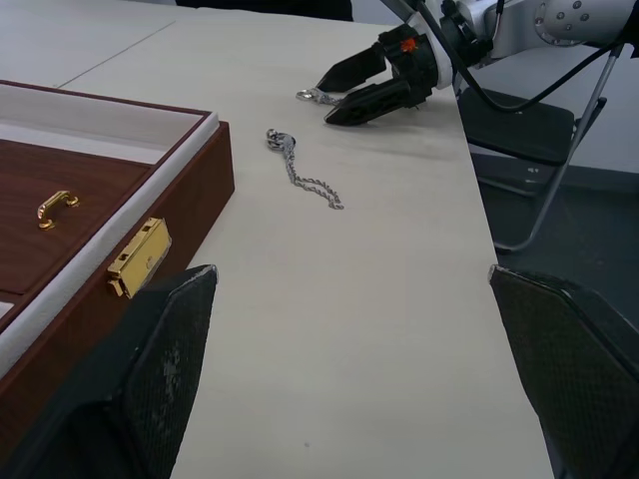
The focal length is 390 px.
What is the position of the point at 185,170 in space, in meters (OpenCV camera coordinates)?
(-0.067, -0.034, 0.199)

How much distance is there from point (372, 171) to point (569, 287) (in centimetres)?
23.2

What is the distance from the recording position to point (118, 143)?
24.9cm

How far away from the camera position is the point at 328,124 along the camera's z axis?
14.06 inches

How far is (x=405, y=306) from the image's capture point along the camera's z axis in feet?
0.664

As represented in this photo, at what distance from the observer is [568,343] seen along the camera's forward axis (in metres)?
0.071

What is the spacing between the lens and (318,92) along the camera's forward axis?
39.9cm

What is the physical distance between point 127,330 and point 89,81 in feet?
1.411

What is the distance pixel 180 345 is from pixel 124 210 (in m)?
0.104

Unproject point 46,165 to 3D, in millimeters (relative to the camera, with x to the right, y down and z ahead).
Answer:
(-123, -33, 177)

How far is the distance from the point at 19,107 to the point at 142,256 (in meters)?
0.176

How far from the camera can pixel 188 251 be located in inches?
8.38

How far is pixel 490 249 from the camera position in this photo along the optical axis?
0.239 metres

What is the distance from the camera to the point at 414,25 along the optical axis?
335 mm

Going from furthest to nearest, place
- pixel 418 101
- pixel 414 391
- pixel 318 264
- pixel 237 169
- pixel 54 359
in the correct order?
pixel 418 101 → pixel 237 169 → pixel 318 264 → pixel 414 391 → pixel 54 359

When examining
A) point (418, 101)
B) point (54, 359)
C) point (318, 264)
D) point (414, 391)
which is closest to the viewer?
point (54, 359)

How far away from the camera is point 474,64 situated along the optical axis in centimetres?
35.0

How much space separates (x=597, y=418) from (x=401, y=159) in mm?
269

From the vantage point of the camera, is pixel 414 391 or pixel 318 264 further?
pixel 318 264

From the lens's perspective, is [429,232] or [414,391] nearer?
[414,391]

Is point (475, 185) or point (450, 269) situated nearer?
point (450, 269)

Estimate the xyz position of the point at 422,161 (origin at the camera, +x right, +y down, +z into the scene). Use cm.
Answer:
(8.2, -6.1, 31.6)

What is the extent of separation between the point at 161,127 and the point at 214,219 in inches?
2.50
